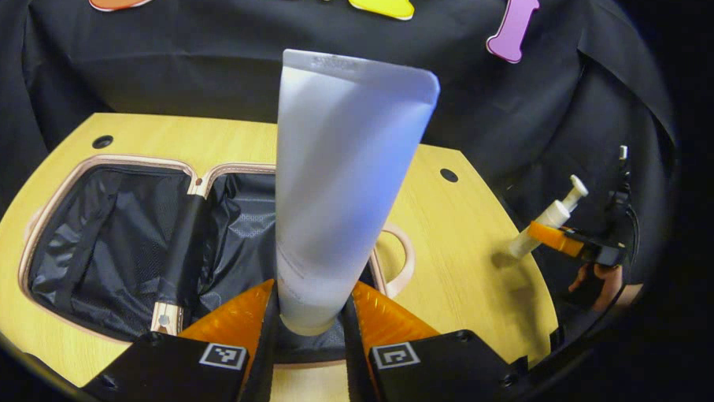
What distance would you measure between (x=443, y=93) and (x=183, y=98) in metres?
0.629

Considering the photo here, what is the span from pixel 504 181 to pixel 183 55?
1.141m

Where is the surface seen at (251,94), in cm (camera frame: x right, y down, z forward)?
(-22.3, -26.1, 45.8)

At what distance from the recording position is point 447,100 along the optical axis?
0.570 m

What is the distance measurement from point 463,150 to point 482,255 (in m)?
0.418

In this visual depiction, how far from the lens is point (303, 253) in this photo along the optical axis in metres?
0.082

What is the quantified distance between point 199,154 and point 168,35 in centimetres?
30.8

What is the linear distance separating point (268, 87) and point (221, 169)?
10.45 inches

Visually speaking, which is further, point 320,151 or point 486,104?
point 486,104

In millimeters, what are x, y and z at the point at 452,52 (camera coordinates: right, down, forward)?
(244, -380, 461)

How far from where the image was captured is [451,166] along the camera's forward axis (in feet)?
2.148

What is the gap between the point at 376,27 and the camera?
392 millimetres

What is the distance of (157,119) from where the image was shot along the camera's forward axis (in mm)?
420

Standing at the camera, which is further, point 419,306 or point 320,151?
point 419,306

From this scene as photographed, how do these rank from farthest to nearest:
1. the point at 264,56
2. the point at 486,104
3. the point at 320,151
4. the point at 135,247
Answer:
the point at 486,104 > the point at 264,56 > the point at 135,247 > the point at 320,151

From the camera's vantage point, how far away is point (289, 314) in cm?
12.0

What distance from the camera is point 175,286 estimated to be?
0.181 metres

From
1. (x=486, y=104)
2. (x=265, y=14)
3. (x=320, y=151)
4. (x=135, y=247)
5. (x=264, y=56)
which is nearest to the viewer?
(x=320, y=151)

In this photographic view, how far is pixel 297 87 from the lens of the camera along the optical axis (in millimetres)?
55

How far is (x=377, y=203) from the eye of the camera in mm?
67

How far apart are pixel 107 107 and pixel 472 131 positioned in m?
1.032

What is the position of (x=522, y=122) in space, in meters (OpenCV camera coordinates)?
(0.575, -0.270, 0.671)

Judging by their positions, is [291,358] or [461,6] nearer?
[291,358]
